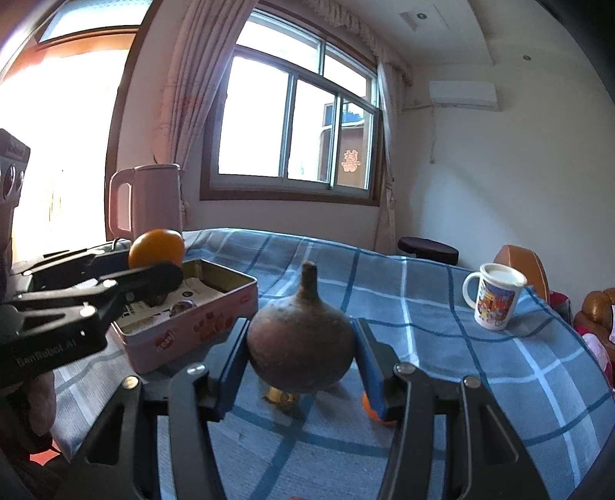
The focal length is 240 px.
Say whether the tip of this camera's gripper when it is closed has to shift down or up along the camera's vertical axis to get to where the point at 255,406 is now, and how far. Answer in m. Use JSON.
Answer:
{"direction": "down", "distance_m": 0.086}

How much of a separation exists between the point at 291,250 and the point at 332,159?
1.64 meters

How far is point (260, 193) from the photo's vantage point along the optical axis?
144.2 cm

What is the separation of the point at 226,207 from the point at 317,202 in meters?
0.76

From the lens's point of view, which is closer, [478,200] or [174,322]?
[174,322]

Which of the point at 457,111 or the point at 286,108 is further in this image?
the point at 457,111

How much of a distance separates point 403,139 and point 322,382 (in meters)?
2.92

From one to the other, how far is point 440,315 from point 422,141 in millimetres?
2555

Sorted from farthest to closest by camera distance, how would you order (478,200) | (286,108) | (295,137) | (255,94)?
(478,200)
(295,137)
(286,108)
(255,94)

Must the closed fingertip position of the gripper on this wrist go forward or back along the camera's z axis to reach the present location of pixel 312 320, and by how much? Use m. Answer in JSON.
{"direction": "back", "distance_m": 0.037}

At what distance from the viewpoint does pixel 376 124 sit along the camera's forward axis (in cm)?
207.6

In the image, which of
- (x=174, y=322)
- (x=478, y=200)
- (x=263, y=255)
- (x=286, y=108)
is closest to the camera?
(x=174, y=322)

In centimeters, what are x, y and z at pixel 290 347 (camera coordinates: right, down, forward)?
(-0.4, 3.2, 8.7)

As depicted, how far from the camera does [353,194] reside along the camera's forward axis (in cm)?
216.4

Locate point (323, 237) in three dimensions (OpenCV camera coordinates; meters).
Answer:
(0.193, -0.216, 1.962)

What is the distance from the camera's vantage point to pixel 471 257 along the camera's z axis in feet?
6.42

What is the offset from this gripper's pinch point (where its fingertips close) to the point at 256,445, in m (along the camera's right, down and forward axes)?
(-0.034, 0.099, 0.005)

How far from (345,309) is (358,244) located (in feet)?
6.75

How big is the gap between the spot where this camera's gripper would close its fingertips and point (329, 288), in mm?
295

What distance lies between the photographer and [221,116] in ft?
3.64

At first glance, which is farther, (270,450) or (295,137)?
(295,137)

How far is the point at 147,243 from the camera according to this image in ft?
0.40

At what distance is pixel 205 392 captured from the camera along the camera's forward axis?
0.07 m

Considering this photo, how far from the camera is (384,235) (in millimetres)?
2432

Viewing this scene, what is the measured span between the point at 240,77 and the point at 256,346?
1671 millimetres

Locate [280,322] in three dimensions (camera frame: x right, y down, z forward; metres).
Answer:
(-0.008, 0.024, 0.092)

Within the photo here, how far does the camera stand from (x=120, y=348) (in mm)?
201
